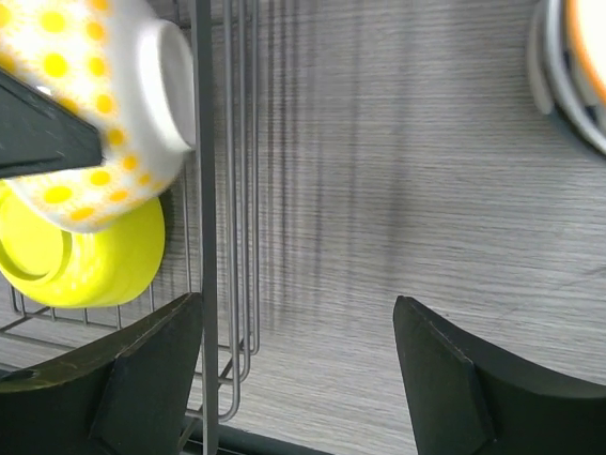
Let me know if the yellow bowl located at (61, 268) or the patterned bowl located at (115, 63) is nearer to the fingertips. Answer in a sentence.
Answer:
Closest is the patterned bowl.
